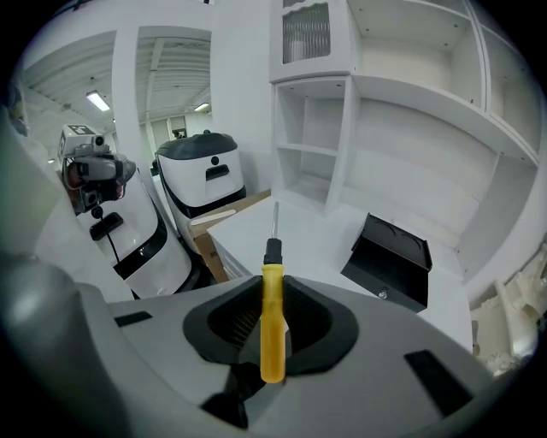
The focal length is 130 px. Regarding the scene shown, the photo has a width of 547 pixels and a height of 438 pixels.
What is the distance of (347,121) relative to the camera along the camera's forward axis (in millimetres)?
304

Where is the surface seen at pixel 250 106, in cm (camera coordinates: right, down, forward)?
(-17.7, -81.8, 77.4)

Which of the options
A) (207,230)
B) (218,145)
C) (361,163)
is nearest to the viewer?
(207,230)

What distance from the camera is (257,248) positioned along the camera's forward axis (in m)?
0.376

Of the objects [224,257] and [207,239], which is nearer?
[224,257]

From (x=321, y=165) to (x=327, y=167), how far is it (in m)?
0.035

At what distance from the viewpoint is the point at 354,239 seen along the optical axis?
410 mm

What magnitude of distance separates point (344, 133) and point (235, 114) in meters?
1.005

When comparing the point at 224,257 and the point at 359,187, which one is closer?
the point at 224,257

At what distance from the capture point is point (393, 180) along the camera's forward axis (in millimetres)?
435

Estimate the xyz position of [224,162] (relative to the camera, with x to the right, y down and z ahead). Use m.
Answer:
(-0.317, -0.347, 0.746)

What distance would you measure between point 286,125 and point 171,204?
0.894 metres

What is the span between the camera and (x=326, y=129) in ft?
1.733

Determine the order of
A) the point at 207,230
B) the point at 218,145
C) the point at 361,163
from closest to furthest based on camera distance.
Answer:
the point at 207,230, the point at 361,163, the point at 218,145

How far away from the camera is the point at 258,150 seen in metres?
0.933

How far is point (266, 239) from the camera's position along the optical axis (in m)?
0.405

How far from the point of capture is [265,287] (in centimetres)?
10.4

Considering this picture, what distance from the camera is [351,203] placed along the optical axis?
608 millimetres

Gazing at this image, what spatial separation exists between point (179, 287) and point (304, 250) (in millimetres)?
881

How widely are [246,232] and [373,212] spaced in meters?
0.600

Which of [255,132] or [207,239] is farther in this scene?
[255,132]

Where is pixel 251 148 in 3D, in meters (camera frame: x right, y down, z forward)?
(-0.188, -0.560, 0.968)

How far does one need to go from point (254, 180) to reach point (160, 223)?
79.2 centimetres
